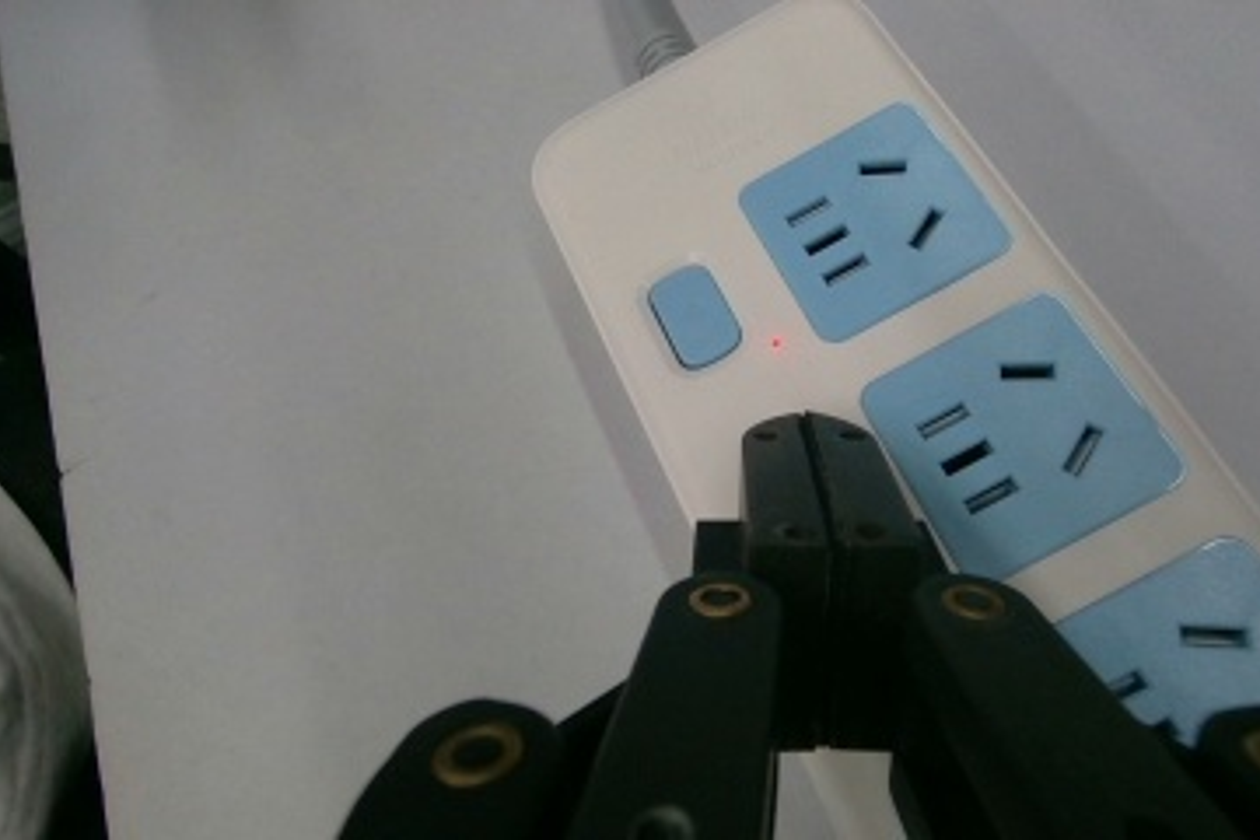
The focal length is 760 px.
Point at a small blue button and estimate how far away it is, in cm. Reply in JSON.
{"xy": [691, 306], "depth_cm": 12.6}
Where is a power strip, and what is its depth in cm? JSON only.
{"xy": [820, 271], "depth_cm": 12.3}
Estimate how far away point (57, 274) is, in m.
0.202
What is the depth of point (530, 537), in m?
0.151
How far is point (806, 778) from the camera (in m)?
0.112
